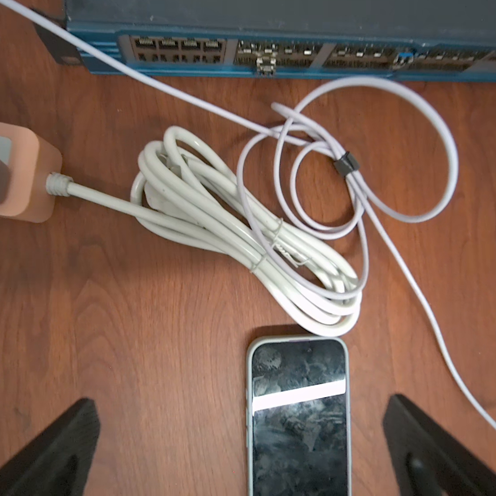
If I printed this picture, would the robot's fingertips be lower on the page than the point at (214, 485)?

no

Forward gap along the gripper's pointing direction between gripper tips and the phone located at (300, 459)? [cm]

about 6.2 centimeters

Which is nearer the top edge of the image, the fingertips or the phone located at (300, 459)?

the fingertips

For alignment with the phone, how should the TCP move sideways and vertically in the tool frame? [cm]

right by 3.9 centimeters, down by 14.3 centimeters

